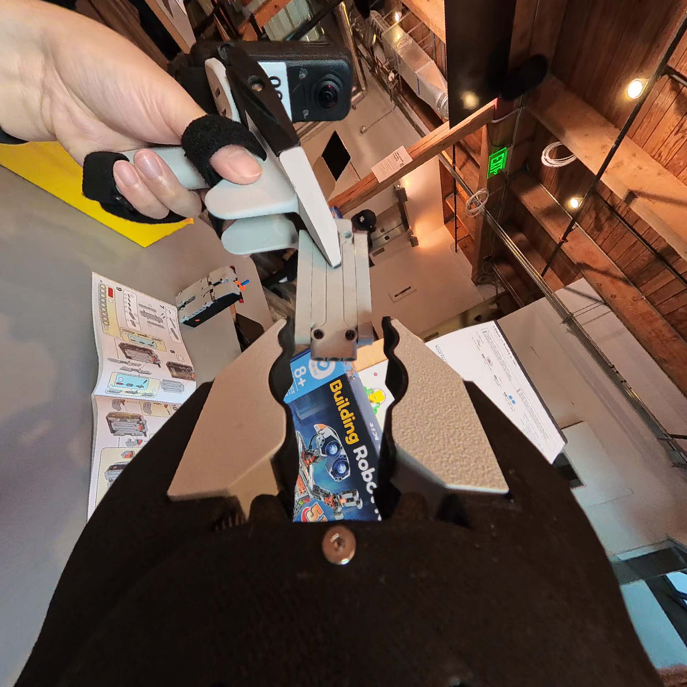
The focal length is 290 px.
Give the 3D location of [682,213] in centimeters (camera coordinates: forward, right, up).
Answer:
(229.9, 270.1, 104.0)

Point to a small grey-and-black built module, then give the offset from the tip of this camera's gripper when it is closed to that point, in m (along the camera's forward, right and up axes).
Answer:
(210, 297), offset (0.325, -0.219, 0.063)

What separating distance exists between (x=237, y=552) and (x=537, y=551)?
54 millimetres

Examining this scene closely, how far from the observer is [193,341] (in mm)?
498

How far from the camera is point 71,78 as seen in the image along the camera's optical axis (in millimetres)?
142

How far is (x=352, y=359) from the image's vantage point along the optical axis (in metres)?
0.144

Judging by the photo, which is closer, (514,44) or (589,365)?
(514,44)

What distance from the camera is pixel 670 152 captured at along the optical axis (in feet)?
7.604

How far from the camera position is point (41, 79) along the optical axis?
0.479 ft

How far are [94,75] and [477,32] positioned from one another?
11.735 ft

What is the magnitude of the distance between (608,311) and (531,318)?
89.2 cm

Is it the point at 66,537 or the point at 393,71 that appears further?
the point at 393,71

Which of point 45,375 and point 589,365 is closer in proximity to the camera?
point 45,375

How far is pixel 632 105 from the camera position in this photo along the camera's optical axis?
2403mm

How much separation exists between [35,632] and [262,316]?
0.646 m

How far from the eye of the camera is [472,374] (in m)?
0.529

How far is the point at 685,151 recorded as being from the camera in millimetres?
2221

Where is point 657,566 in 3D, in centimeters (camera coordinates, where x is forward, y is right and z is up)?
(301.4, 328.7, -232.9)
